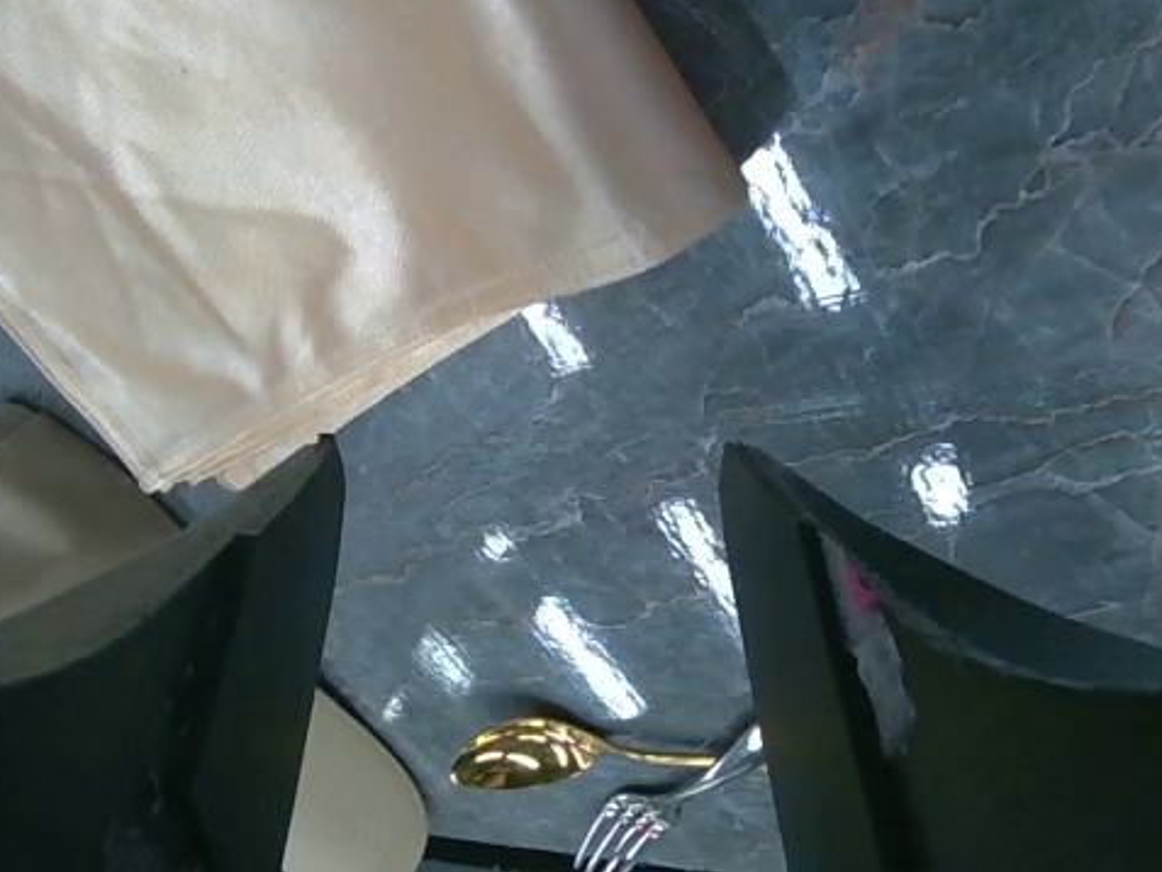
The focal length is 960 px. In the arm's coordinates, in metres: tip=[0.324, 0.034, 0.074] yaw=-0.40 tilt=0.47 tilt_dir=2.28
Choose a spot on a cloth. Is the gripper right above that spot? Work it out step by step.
Cloth: pixel (237, 52)
Going straight down, the gripper lands at: (660, 254)
Error right in the image ≈ -0.095 m
Error up in the image ≈ 0.030 m
Image right, in the arm's axes = (cos(yaw), sin(yaw)) = (cos(-0.40), sin(-0.40)) = (0.921, -0.389)
Image up, in the arm's axes = (-sin(yaw), cos(yaw)) = (0.389, 0.921)
Move = error right * image right + error up * image up = -0.095 * (0.921, -0.389) + 0.030 * (0.389, 0.921) = (-0.076, 0.065) m
New position = tip + move = (0.324, 0.034) + (-0.076, 0.065) = (0.248, 0.099) m
Length of the move = sqrt((-0.076)^2 + 0.065^2) = 0.100 m
Lined up (within 0.02 m)? 0.100 >= 0.02, so no
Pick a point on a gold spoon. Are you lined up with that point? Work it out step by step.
Gold spoon: pixel (534, 751)
Going straight down, the gripper lands at: (660, 254)
Error right in the image ≈ -0.027 m
Error up in the image ≈ -0.209 m
Image right, in the arm's axes = (cos(yaw), sin(yaw)) = (cos(-0.40), sin(-0.40)) = (0.921, -0.389)
Image up, in the arm's axes = (-sin(yaw), cos(yaw)) = (0.389, 0.921)
Move = error right * image right + error up * image up = -0.027 * (0.921, -0.389) + (-0.209) * (0.389, 0.921) = (-0.106, -0.182) m
New position = tip + move = (0.324, 0.034) + (-0.106, -0.182) = (0.218, -0.148) m
Length of the move = sqrt((-0.106)^2 + (-0.182)^2) = 0.211 m
Lined up (within 0.02 m)? 0.211 >= 0.02, so no
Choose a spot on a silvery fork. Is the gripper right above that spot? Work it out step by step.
Silvery fork: pixel (632, 819)
Going straight down, the gripper lands at: (660, 254)
Error right in the image ≈ 0.008 m, after correcting for the viewing angle (in raw pixels, the point is left of the landing spot)
Error up in the image ≈ -0.250 m
Image right, in the arm's axes = (cos(yaw), sin(yaw)) = (cos(-0.40), sin(-0.40)) = (0.921, -0.389)
Image up, in the arm's axes = (-sin(yaw), cos(yaw)) = (0.389, 0.921)
Move = error right * image right + error up * image up = 0.008 * (0.921, -0.389) + (-0.250) * (0.389, 0.921) = (-0.090, -0.233) m
New position = tip + move = (0.324, 0.034) + (-0.090, -0.233) = (0.234, -0.199) m
Length of the move = sqrt((-0.090)^2 + (-0.233)^2) = 0.250 m
Lined up (within 0.02 m)? 0.250 >= 0.02, so no
